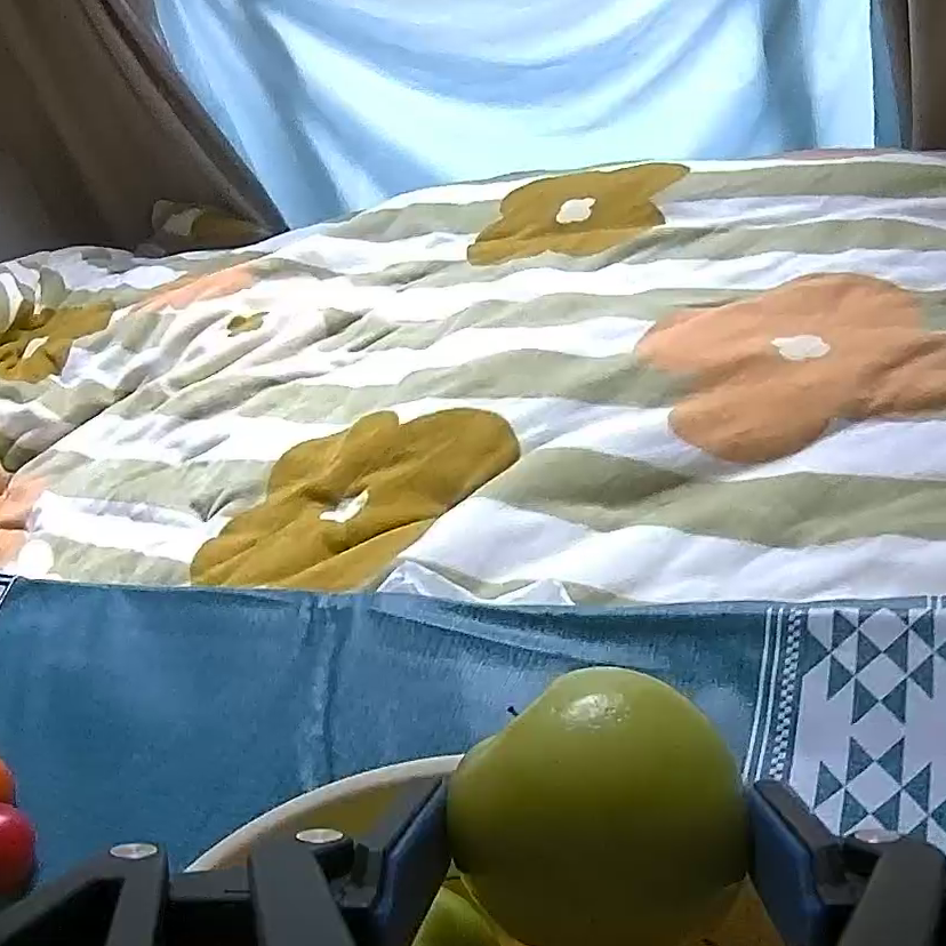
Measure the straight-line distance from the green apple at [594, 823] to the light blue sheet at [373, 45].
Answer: 158.4 cm
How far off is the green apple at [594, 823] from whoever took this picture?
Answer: 11.5 cm
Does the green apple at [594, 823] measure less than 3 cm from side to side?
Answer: no
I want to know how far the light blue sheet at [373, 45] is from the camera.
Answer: 126.4 cm
